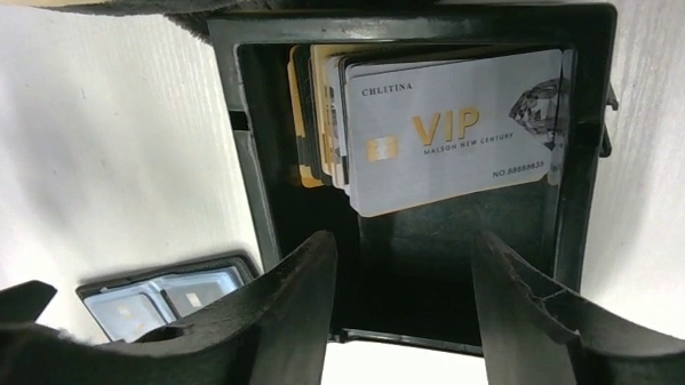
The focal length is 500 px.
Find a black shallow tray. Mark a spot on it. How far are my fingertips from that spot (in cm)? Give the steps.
Where the fingertips would meet: at (401, 240), depth ≈ 15.0 cm
Black shallow tray: at (404, 286), depth ≈ 27.1 cm
Ahead = object depth - fingertip depth = 27.1 - 15.0 = 12.1 cm
Right of the fingertips ≈ 0.0 cm
Down from the fingertips ≈ 3.9 cm
Total distance = sqrt(ahead^2 + right^2 + down^2) = sqrt(12.1^2 + 0.0^2 + 3.9^2) = 12.7 cm
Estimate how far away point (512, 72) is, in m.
0.179
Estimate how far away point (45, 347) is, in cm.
3.6
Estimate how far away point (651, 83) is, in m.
0.204
